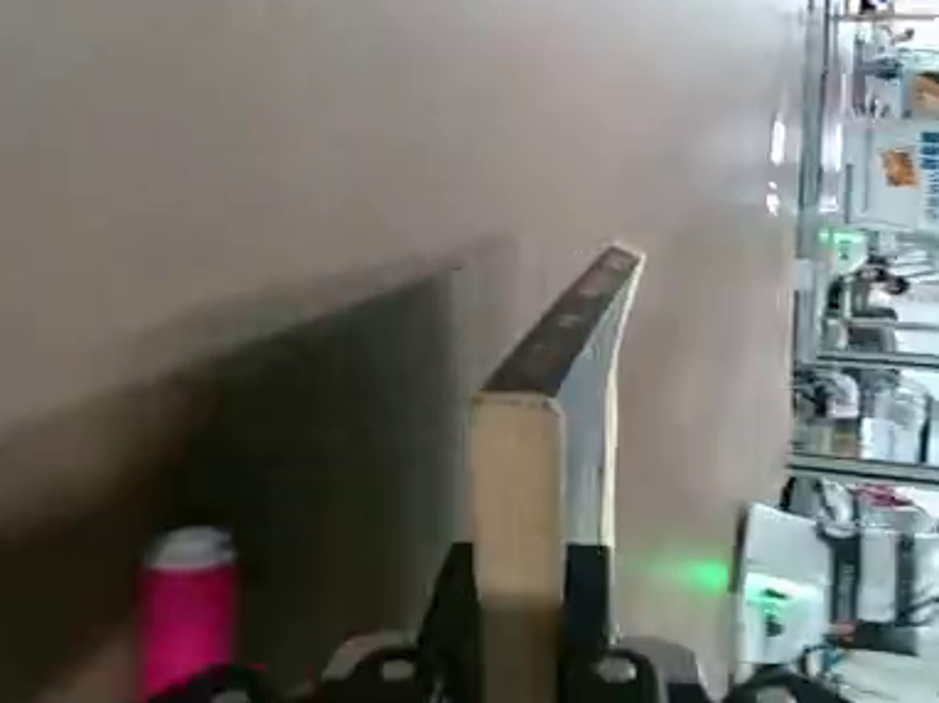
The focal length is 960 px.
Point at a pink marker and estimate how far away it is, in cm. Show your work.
Location: (190, 571)
Edges: (141, 612), (234, 612)
Size in the image = 234 - 141 = 93 px
Physical size ≈ 1.8 cm
Depth = focal length * physical size / size in the image = 960 * 1.8 / 93 = 18.6 cm
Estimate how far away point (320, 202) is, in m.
0.24
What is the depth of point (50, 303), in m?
0.17
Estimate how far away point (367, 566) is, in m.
0.28
